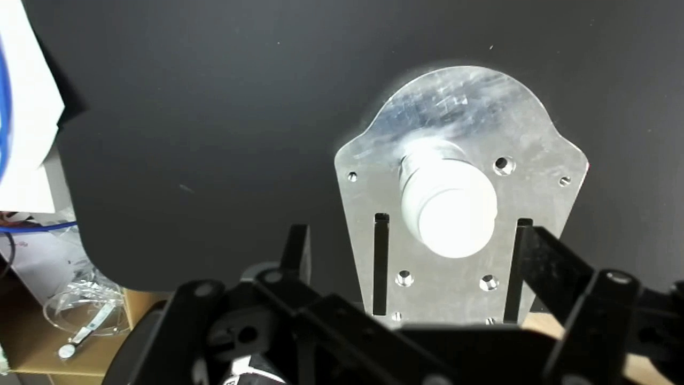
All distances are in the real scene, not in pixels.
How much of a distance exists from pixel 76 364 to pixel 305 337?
0.952m

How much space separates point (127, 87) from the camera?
320 millimetres

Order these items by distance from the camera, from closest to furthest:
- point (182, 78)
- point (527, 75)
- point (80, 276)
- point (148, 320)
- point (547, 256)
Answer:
point (547, 256) → point (527, 75) → point (182, 78) → point (148, 320) → point (80, 276)

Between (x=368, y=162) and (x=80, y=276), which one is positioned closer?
(x=368, y=162)

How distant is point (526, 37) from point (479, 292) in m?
0.204

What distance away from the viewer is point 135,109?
0.326 metres

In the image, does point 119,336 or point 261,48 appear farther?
point 119,336

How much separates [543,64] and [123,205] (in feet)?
1.213

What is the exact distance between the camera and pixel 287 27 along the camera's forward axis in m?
0.293

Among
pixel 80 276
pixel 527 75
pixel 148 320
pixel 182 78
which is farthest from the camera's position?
pixel 80 276

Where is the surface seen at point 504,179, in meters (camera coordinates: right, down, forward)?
(0.121, -0.011, 0.298)

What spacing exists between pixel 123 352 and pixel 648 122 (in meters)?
0.645

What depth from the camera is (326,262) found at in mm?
355

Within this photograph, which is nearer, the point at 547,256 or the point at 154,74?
the point at 547,256

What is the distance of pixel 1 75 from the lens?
0.308 metres

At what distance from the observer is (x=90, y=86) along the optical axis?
1.057 ft

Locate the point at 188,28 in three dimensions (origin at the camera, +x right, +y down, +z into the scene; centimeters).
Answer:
(-11.9, -12.7, 30.0)

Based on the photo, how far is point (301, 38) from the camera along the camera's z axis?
29.5cm

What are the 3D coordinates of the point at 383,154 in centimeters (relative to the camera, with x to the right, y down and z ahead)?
(3.0, -3.1, 30.0)

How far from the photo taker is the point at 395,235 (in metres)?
0.321

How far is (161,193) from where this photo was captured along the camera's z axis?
13.76 inches

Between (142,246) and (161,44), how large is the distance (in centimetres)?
18.5
